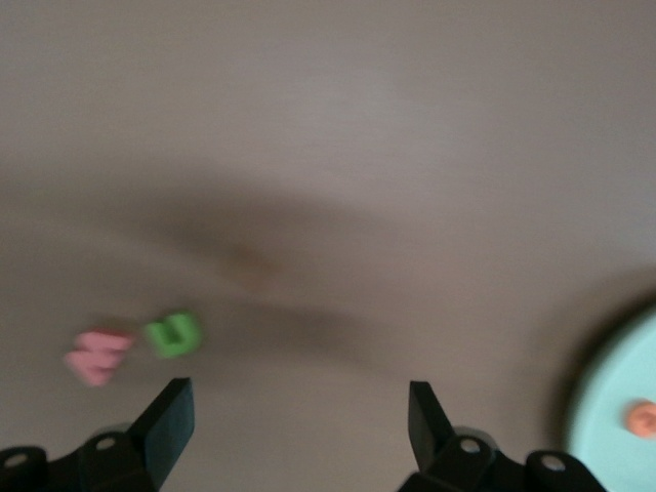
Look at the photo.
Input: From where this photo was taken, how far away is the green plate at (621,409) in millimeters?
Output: 267
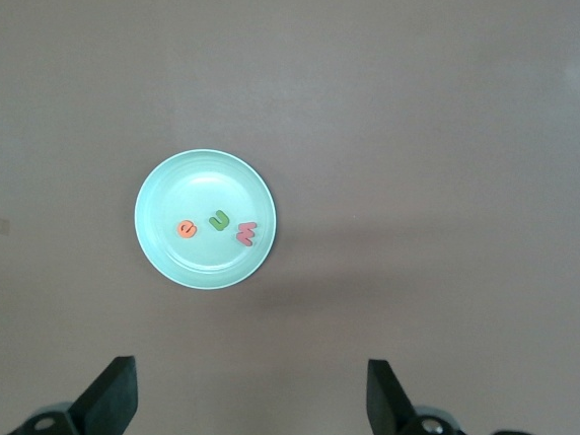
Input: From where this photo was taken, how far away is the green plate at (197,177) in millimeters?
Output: 559
